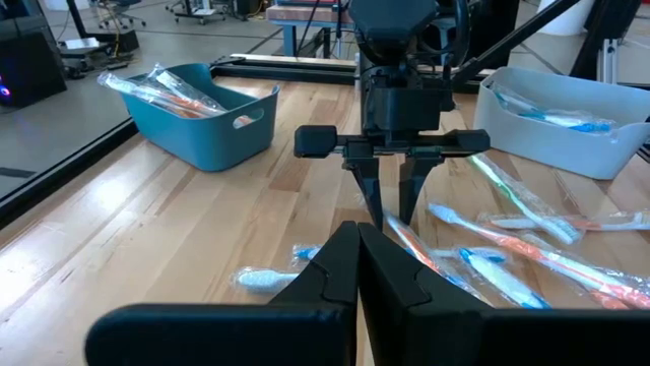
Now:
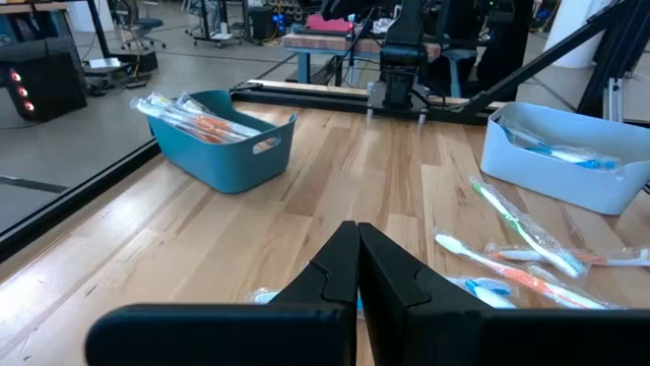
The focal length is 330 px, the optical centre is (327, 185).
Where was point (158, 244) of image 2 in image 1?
[138, 226]
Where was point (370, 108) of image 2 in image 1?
[357, 79]
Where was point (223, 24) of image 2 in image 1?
[205, 0]
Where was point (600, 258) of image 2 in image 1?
[594, 224]
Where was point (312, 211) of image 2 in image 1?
[298, 187]
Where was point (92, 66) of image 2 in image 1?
[69, 47]
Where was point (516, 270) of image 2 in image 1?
[510, 238]
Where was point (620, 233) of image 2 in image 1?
[613, 197]
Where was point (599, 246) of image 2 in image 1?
[593, 211]
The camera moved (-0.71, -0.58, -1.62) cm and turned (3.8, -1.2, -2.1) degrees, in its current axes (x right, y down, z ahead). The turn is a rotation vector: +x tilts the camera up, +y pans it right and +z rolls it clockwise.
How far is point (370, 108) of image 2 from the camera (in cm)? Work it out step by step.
Same point in image 1: (357, 79)
Lens distortion: small
Corrected for the turn = (357, 79) rotated by (-3.8, 1.2, 2.1) degrees = (367, 104)
Shift in y = 104 - 108 = -4 px, too small to triangulate
Depth ≈ 68.7 cm
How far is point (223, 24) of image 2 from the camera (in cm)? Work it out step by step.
Same point in image 1: (205, 0)
Lens distortion: small
Corrected for the turn = (205, 0) rotated by (-3.8, 1.2, 2.1) degrees = (223, 25)
Shift in y = 25 - 24 = 1 px, too small to triangulate
Depth ≈ 532.3 cm
